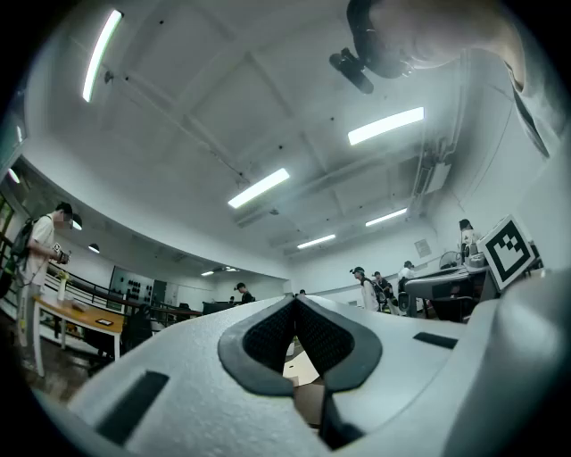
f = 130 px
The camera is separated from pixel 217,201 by 326.9cm.
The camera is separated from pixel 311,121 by 195.6cm.
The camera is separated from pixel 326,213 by 394.5cm.
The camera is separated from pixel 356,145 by 228.5cm.
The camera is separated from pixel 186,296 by 510.4cm.
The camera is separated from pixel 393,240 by 397.2cm.
